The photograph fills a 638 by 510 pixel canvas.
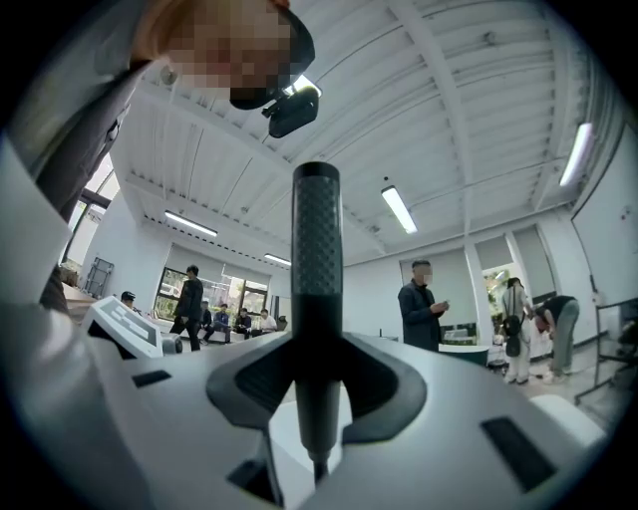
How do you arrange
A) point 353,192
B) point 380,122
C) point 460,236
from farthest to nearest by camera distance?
point 460,236
point 353,192
point 380,122

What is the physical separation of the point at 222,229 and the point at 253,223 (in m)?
0.997

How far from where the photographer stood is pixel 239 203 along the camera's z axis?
2395mm

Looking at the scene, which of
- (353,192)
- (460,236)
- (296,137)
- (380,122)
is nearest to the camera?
(380,122)

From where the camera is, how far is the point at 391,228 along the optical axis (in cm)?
286.2

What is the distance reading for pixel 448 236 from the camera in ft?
8.439

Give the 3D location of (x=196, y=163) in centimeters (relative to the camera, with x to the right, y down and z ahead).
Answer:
(-176.3, -133.3, 157.1)

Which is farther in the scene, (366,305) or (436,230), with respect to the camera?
(366,305)

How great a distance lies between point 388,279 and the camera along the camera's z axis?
349.2 centimetres

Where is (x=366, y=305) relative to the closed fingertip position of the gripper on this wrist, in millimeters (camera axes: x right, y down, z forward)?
(1169, 1174, 3529)

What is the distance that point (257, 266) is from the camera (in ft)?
16.178

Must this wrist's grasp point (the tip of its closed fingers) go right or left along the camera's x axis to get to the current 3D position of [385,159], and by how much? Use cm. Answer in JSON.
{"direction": "right", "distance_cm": 79.5}

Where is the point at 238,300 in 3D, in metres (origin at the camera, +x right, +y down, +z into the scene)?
(-2.655, 1.402, 4.422)

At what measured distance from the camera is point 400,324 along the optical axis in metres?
2.956

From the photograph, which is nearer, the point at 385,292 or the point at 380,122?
the point at 380,122

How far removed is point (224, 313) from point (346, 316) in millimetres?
3559

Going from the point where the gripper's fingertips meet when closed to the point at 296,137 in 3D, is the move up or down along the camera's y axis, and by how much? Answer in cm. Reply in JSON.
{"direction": "up", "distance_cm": 137.4}

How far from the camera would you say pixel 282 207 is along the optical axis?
2495 millimetres

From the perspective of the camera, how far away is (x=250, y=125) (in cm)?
122.2

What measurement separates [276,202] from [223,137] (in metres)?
1.277

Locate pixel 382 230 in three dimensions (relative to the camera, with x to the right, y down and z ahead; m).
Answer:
(1.277, -0.552, 2.956)

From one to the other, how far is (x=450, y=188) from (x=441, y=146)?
2.602 feet

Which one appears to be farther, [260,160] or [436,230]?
[436,230]

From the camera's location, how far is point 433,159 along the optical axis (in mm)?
1417

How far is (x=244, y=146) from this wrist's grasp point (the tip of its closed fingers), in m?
1.952

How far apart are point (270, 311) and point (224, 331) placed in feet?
5.289

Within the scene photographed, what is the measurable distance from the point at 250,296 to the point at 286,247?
2.379 metres
